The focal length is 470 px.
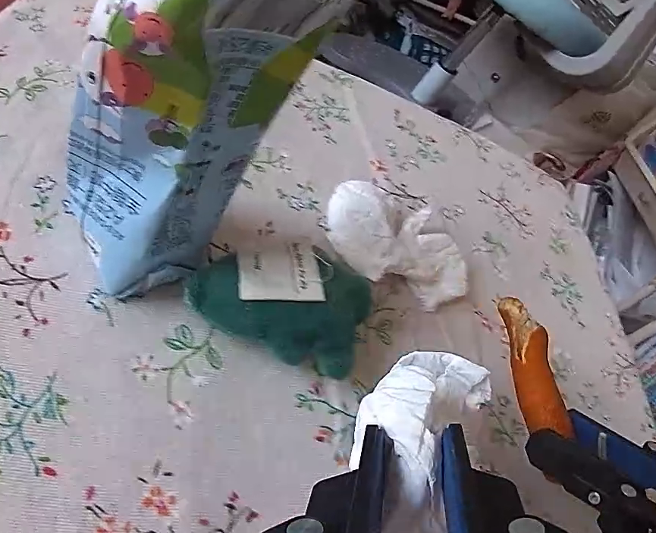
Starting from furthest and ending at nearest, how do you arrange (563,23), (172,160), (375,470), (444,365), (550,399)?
1. (563,23)
2. (550,399)
3. (444,365)
4. (172,160)
5. (375,470)

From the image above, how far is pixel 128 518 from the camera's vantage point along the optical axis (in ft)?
0.391

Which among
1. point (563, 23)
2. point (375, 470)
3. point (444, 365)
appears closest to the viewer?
point (375, 470)

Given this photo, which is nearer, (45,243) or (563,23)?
(45,243)

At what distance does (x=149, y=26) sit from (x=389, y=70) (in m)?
0.964

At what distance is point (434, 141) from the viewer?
334mm

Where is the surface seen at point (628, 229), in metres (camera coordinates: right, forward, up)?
(0.625, 0.840, 0.096)

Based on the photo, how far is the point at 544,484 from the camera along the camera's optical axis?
198 mm

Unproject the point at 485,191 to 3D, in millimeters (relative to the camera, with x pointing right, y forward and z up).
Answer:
(114, 329, 57)

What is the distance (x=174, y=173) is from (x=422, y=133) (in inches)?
9.72

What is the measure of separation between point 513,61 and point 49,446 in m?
1.144

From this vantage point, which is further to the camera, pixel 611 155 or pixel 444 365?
pixel 611 155

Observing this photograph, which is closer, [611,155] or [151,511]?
[151,511]

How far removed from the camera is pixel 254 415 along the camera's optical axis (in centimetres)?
16.0

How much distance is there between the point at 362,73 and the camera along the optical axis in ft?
2.992

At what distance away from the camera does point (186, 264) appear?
168 mm

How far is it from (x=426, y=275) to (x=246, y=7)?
0.177 meters

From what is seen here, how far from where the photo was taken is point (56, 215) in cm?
16.5

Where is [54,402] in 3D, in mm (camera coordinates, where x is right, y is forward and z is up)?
(-91, 129, -40)

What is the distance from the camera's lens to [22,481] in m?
0.109

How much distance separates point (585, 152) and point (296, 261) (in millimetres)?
945

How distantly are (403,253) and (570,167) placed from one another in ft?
2.862

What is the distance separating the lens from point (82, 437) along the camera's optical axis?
12.7 centimetres
